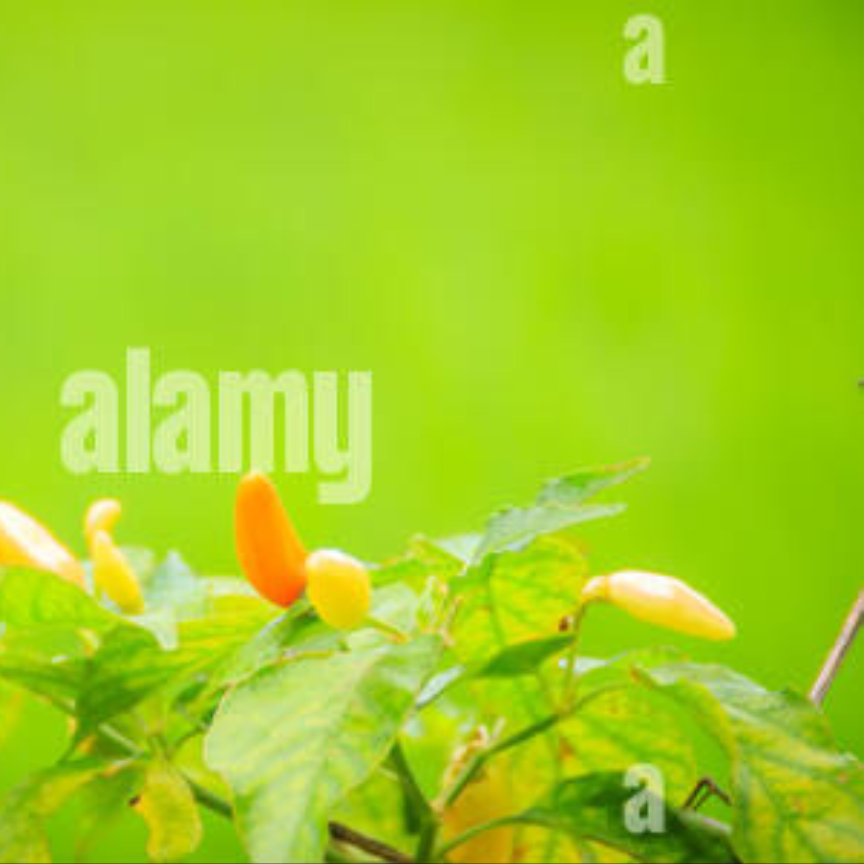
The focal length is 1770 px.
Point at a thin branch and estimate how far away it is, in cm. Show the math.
Position in the image: (332, 828)
Opposite edges: (185, 779), (413, 859)
Size in the image = sqrt((413 - 185)**2 + (859 - 779)**2) = 242 px
Actual size ~ 5.1 cm
Distance from the camera = focal length * actual size / size in the image = 1770 * 5.1 / 242 = 37.3 cm
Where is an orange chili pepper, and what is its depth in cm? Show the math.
Position in the image: (266, 542)
Opposite edges: (249, 473), (286, 606)
Size in the image = sqrt((286 - 249)**2 + (606 - 473)**2) = 138 px
Actual size ~ 2.6 cm
Distance from the camera = focal length * actual size / size in the image = 1770 * 2.6 / 138 = 33.3 cm
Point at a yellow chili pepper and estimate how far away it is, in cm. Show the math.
Position in the image: (660, 603)
Opposite edges: (591, 580), (735, 632)
Size in the image = sqrt((735 - 591)**2 + (632 - 580)**2) = 153 px
Actual size ~ 2.8 cm
Distance from the camera = focal length * actual size / size in the image = 1770 * 2.8 / 153 = 32.4 cm
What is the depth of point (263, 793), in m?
0.292
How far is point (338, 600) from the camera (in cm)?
31.9
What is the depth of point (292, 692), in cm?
30.9
